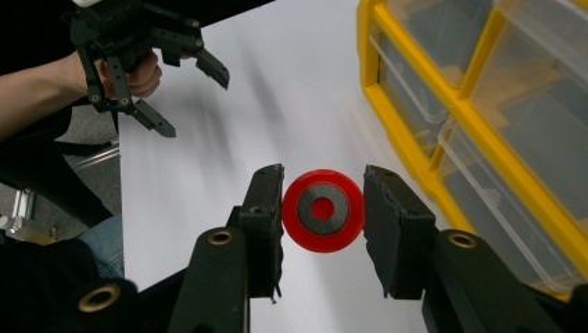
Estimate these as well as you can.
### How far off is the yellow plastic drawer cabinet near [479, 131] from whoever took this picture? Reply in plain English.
Close to 7.2 inches.

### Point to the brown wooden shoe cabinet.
This photo doesn't show any brown wooden shoe cabinet.

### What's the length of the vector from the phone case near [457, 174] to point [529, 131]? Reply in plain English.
I can't see the phone case here.

